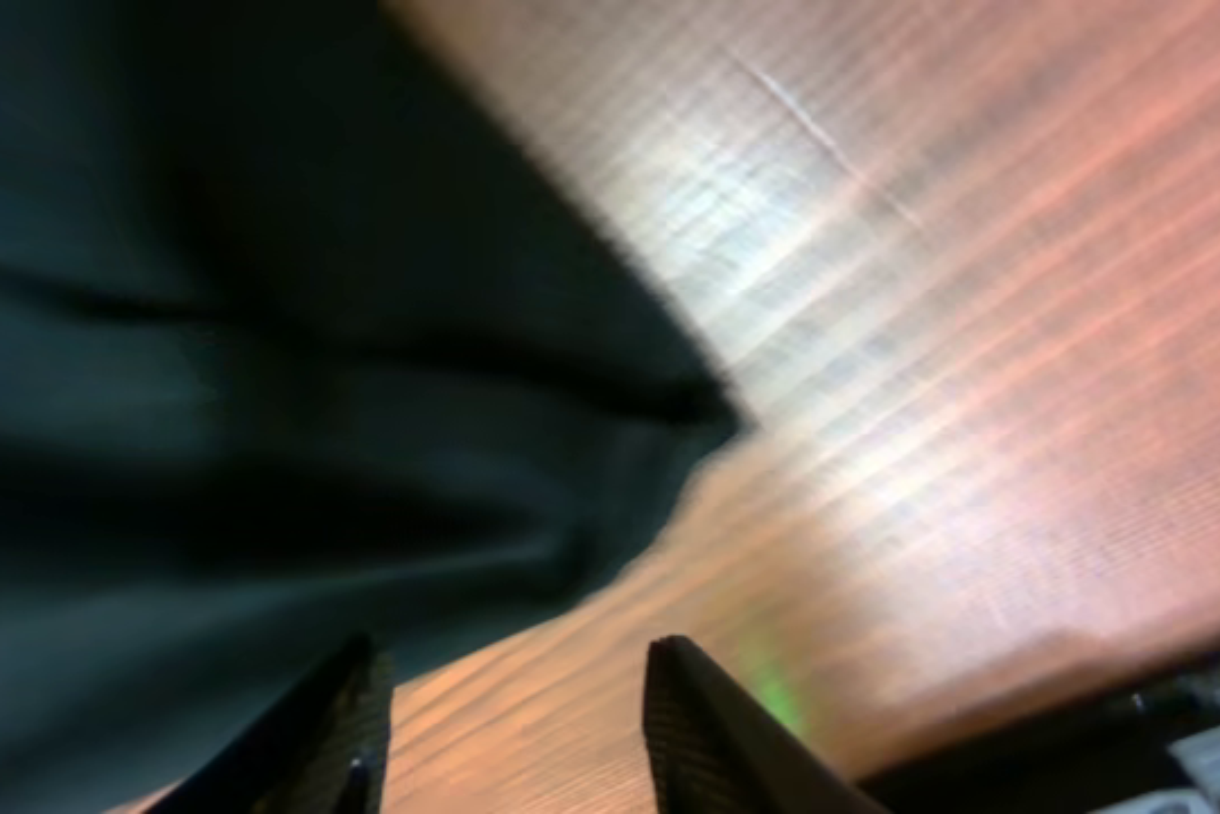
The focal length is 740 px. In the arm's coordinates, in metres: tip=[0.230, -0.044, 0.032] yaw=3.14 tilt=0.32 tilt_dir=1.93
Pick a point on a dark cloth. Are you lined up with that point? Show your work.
Dark cloth: at (254, 392)
Where the gripper would land: (489, 468)
Offset right in the picture ≈ -0.035 m
Offset up in the picture ≈ 0.018 m
Picture right, in the arm's axes = (cos(yaw), sin(yaw)) = (cos(3.14), sin(3.14)) = (-1.000, 0.002)
Picture up, in the arm's axes = (-sin(yaw), cos(yaw)) = (-0.002, -1.000)
Move = offset right · picture right + offset up · picture up = -0.035 · (-1.000, 0.002) + 0.018 · (-0.002, -1.000) = (0.035, -0.018) m
Goal = tip + move = (0.230, -0.044) + (0.035, -0.018) = (0.265, -0.062) m
Length of the move = √(0.035² + (-0.018)²) = 0.039 m
Lined up (within 0.02 m)? 0.039 ≥ 0.02, so no
